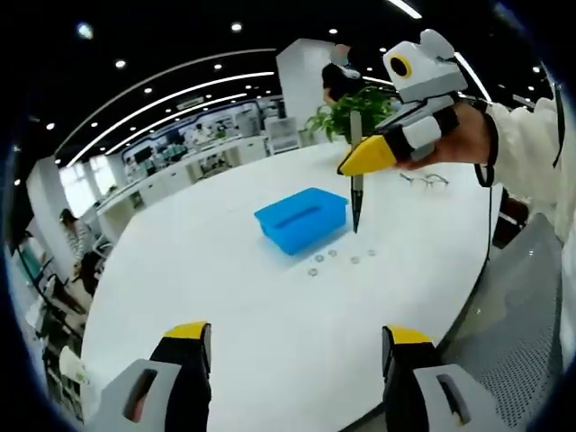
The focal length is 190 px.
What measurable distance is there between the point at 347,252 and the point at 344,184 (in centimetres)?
31.8

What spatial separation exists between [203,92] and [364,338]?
20.079 ft

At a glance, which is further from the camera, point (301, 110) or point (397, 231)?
point (301, 110)

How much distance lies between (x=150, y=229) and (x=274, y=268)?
23.16 inches

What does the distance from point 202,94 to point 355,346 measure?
20.031 feet

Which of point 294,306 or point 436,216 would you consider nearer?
point 294,306

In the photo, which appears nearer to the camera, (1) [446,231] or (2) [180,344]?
(2) [180,344]

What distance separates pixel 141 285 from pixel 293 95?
366.9cm

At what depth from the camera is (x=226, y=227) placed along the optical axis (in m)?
0.474

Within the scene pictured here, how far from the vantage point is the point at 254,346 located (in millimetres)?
213

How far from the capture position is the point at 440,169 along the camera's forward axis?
61.5 centimetres

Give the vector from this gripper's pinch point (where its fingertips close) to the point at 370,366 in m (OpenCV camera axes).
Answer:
(0.079, 0.094, 0.052)

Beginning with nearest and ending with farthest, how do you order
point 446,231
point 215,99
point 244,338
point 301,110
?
1. point 244,338
2. point 446,231
3. point 301,110
4. point 215,99

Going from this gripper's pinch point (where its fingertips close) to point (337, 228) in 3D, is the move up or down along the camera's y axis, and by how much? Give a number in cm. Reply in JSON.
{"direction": "up", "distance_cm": 7.1}

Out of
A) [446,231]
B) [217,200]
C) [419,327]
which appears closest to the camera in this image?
[419,327]

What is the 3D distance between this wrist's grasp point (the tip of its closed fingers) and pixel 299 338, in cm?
12.6

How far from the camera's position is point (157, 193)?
203.2 cm

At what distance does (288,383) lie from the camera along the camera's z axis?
16.8 cm

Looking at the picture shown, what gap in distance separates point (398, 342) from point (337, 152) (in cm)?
101.2

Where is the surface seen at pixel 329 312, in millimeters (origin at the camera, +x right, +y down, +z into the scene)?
(43, 108, 241)

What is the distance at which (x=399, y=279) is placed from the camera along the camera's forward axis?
0.857 feet

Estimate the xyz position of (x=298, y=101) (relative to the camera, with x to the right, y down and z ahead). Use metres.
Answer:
(-0.006, -2.402, 2.833)

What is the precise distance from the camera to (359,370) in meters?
0.168

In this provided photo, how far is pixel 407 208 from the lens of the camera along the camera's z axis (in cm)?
41.4

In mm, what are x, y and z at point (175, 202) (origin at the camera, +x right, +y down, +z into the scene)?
(-576, -145, 750)

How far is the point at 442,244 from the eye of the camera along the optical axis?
29.6 centimetres

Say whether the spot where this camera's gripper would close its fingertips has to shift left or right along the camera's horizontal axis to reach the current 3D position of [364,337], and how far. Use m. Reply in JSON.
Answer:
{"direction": "right", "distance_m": 0.078}
